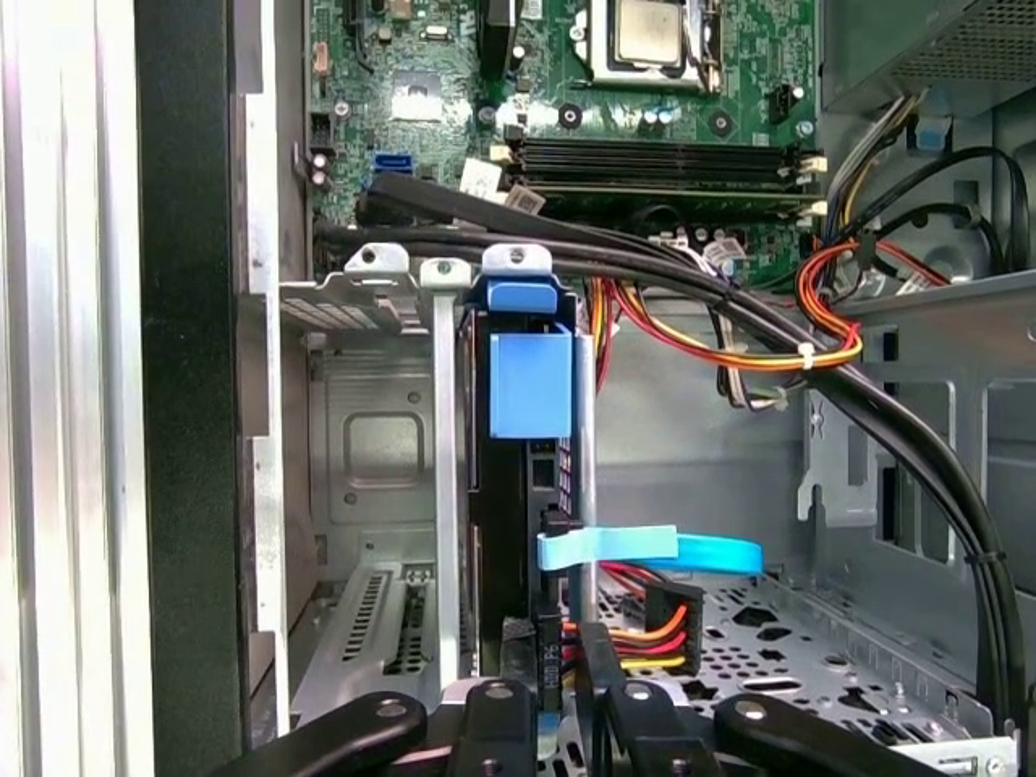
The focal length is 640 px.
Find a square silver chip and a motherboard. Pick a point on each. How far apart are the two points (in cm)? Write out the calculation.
Square silver chip: pixel (649, 28), depth ≈ 29.9 cm
Motherboard: pixel (653, 117), depth ≈ 30.1 cm
Gap across the image ≈ 4.2 cm
Depth gap = 30.1 - 29.9 = 0.2 cm
Total distance = sqrt(gap across the image^2 + depth gap^2) = sqrt(4.2^2 + 0.2^2) = 4.2 cm
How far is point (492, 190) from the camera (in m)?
0.236
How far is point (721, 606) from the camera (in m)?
0.299
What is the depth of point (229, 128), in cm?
13.6
